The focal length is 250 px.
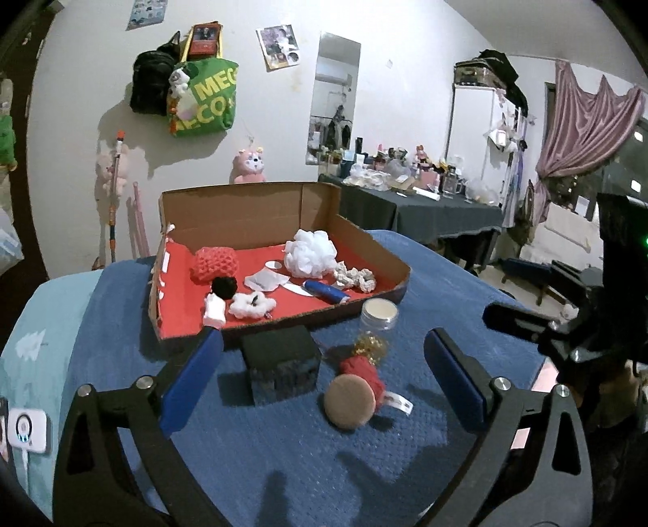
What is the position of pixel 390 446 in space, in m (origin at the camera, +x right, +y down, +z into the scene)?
(0.065, 0.177, 0.181)

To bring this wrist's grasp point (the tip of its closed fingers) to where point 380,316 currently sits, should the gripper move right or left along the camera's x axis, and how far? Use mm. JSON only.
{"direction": "right", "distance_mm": 61}

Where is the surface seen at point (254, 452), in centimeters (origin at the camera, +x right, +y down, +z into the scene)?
(-5.9, 17.0, 16.6)

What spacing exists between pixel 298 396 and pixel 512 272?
0.817 ft

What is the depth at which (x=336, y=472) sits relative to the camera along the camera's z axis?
156 mm

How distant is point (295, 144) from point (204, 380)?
1418 millimetres

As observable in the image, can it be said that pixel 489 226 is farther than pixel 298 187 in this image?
Yes

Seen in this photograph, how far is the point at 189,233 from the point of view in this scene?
43.2 cm

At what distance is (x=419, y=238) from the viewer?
1099 millimetres

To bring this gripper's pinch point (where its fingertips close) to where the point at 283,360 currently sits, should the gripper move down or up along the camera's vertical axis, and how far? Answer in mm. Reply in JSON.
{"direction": "down", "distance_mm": 51}

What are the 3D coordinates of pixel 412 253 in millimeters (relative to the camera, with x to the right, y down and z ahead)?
(222, -14, 587)

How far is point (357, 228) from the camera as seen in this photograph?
47.2cm

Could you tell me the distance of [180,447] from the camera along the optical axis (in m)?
0.149

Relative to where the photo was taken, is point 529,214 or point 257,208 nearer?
point 257,208

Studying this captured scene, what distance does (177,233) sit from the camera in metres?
0.418

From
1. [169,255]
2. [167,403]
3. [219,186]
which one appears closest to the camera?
[167,403]

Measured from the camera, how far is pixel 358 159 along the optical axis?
1403 millimetres

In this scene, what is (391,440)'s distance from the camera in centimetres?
18.5

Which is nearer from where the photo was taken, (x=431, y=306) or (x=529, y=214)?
(x=431, y=306)

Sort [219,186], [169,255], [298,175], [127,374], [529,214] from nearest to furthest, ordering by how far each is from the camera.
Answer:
[127,374] < [169,255] < [219,186] < [298,175] < [529,214]

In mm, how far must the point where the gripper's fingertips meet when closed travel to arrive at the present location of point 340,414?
124

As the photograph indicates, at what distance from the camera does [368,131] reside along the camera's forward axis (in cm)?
148.2

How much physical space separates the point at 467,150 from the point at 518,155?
0.649m

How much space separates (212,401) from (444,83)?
241.8 cm

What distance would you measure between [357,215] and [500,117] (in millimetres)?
1587

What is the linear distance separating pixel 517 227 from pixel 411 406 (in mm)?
2489

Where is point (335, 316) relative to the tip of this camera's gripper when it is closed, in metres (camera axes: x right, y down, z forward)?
(0.018, 0.043, 0.197)
